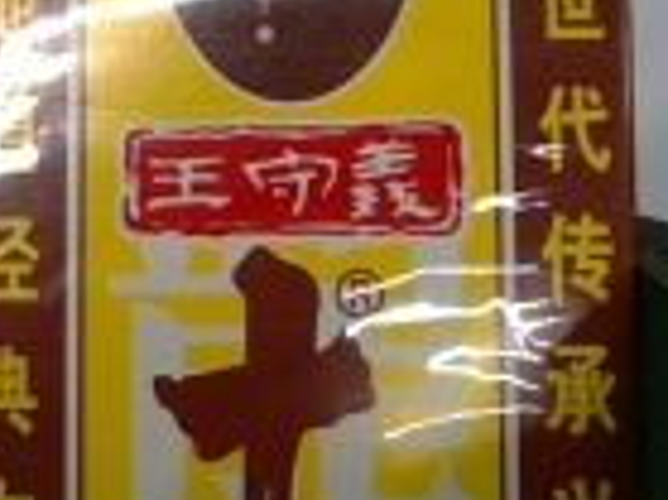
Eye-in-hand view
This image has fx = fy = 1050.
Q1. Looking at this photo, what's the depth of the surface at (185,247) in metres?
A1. approximately 0.079 m

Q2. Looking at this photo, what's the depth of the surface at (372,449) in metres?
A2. approximately 0.081 m

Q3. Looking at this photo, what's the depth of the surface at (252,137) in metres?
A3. approximately 0.079 m

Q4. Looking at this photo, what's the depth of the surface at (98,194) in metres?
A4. approximately 0.078 m

